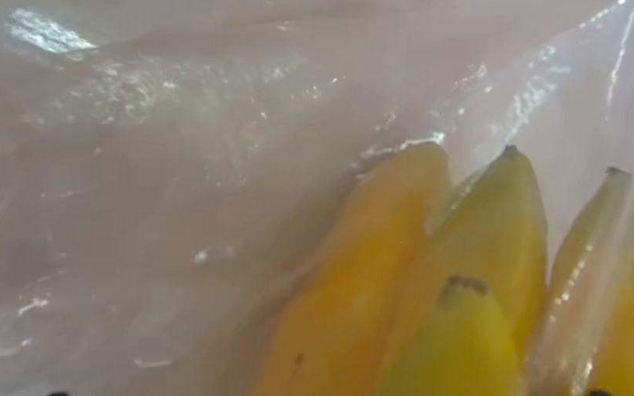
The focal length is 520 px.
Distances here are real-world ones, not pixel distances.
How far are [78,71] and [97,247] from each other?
0.130 feet

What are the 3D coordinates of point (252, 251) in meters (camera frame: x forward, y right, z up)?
(0.154, -0.018, -0.013)

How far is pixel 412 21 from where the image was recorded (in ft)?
0.531

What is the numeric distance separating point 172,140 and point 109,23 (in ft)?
0.099

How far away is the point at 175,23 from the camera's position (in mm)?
122

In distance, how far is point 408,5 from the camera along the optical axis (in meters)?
0.159

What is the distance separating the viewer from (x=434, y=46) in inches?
6.70

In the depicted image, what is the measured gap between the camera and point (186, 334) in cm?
15.0

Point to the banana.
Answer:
(442, 390)

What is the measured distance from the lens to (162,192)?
5.25 inches

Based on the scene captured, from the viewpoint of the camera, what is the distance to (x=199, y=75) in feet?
0.424

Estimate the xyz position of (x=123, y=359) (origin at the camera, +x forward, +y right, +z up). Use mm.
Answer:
(142, -49, -38)

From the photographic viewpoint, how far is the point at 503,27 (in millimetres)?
186

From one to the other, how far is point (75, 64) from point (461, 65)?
0.410ft

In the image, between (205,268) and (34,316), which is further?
(205,268)

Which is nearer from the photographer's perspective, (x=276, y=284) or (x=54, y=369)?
(x=54, y=369)

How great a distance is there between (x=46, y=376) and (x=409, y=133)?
0.120 m
